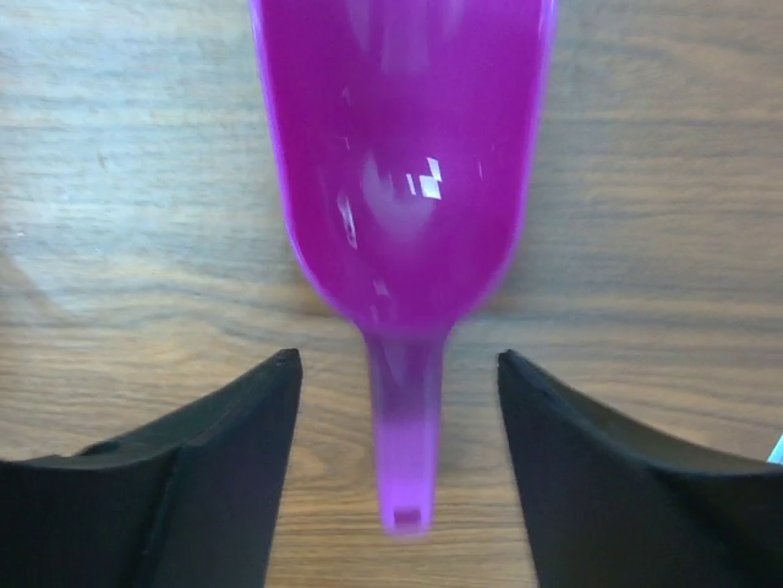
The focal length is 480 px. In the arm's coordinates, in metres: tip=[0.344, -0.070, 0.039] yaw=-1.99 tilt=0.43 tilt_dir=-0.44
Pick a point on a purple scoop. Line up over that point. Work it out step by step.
Purple scoop: at (405, 184)
Spot straight below the gripper: (396, 324)
Error right in the image ≈ 0.003 m
Error up in the image ≈ 0.050 m
Image right, in the arm's axes = (cos(yaw), sin(yaw)) = (cos(-1.99), sin(-1.99)) = (-0.407, -0.913)
Image up, in the arm's axes = (-sin(yaw), cos(yaw)) = (0.913, -0.407)
Move = error right × image right + error up × image up = 0.003 × (-0.407, -0.913) + 0.050 × (0.913, -0.407) = (0.044, -0.023) m
Goal = tip + move = (0.344, -0.070) + (0.044, -0.023) = (0.388, -0.093) m
Distance to move = √(0.044² + (-0.023)²) = 0.050 m
Lined up to begin with (within 0.02 m)? 0.050 ≥ 0.02, so no
